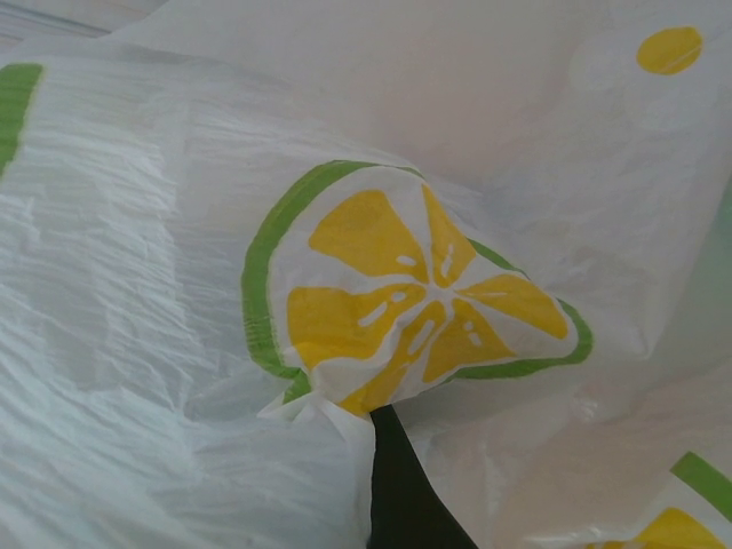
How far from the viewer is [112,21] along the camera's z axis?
2.108 feet
